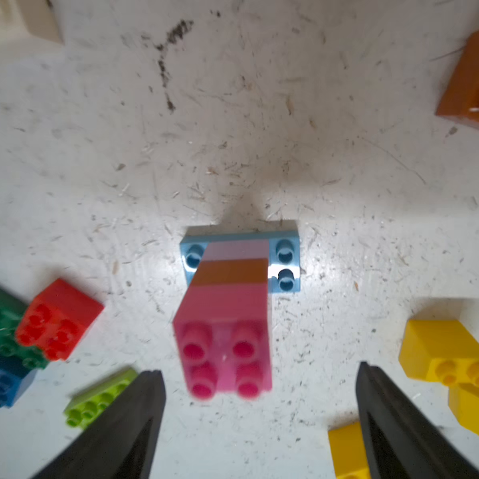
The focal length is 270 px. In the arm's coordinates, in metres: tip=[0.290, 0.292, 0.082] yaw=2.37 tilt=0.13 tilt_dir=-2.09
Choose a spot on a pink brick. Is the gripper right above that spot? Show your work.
Pink brick: pixel (222, 316)
Where the gripper would land: (256, 387)
Offset right in the picture ≈ -0.012 m
Offset up in the picture ≈ 0.026 m
Picture right, in the arm's axes = (cos(yaw), sin(yaw)) = (cos(2.37), sin(2.37)) = (-0.717, 0.697)
Picture up, in the arm's axes = (-sin(yaw), cos(yaw)) = (-0.697, -0.717)
Move = offset right × picture right + offset up × picture up = -0.012 × (-0.717, 0.697) + 0.026 × (-0.697, -0.717) = (-0.010, -0.027) m
Goal = tip + move = (0.290, 0.292) + (-0.010, -0.027) = (0.280, 0.265) m
Length of the move = √((-0.010)² + (-0.027)²) = 0.029 m
Lined up (within 0.02 m)? 0.029 ≥ 0.02, so no
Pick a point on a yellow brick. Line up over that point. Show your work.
Yellow brick: pixel (442, 356)
Where the gripper would land: (256, 387)
Offset right in the picture ≈ 0.096 m
Offset up in the picture ≈ -0.024 m (measured parallel to the ground, though from here the point appears above the landing spot)
Picture right, in the arm's axes = (cos(yaw), sin(yaw)) = (cos(2.37), sin(2.37)) = (-0.717, 0.697)
Picture up, in the arm's axes = (-sin(yaw), cos(yaw)) = (-0.697, -0.717)
Move = offset right × picture right + offset up × picture up = 0.096 × (-0.717, 0.697) + (-0.024) × (-0.697, -0.717) = (-0.052, 0.084) m
Goal = tip + move = (0.290, 0.292) + (-0.052, 0.084) = (0.238, 0.376) m
Length of the move = √((-0.052)² + 0.084²) = 0.099 m
Lined up already (within 0.02 m)? 0.099 ≥ 0.02, so no
